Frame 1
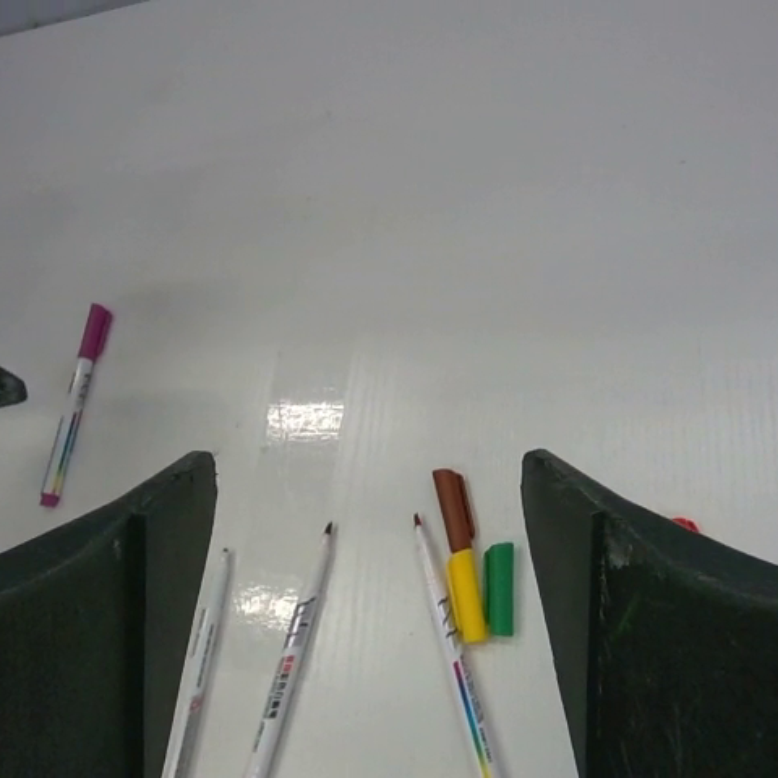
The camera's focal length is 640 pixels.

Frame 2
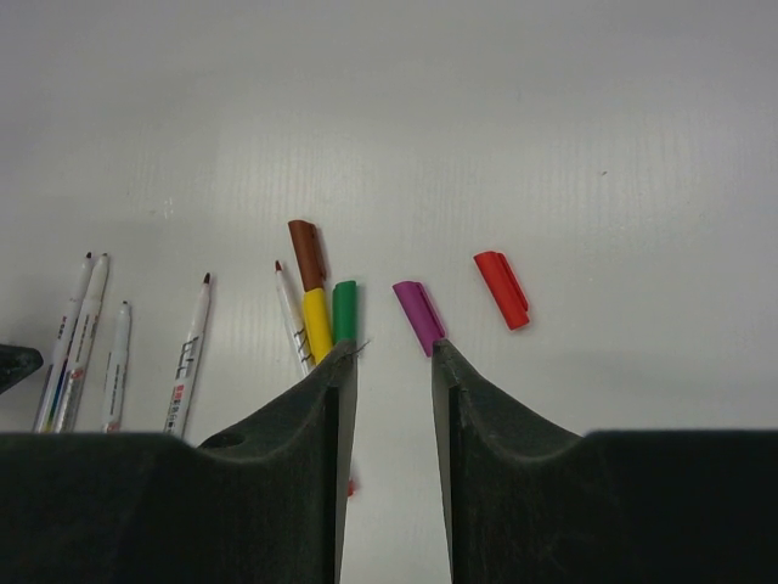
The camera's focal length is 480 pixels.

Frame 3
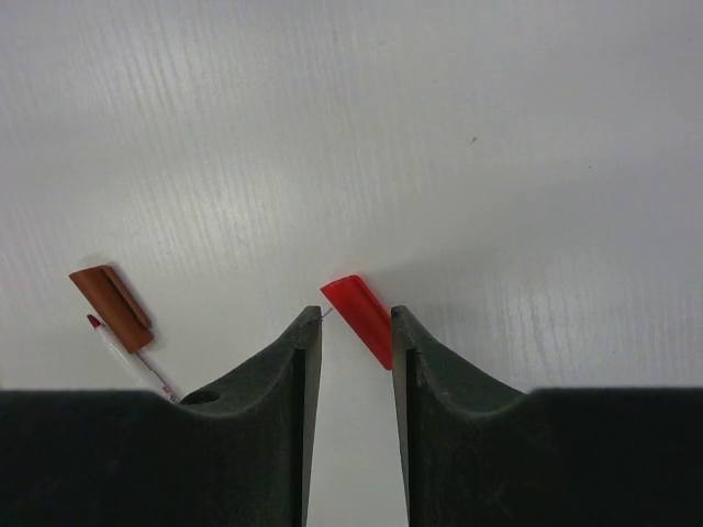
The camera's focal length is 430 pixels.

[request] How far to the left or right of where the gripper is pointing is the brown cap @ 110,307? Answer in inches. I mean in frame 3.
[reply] left 4.0 inches
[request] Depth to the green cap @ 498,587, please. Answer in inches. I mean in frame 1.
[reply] approximately 11.5 inches
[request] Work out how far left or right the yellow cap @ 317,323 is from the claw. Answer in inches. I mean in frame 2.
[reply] left 1.6 inches
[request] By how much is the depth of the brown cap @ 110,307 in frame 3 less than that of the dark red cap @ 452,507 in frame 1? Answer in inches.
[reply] 5.2 inches
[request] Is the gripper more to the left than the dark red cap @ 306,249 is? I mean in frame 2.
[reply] no
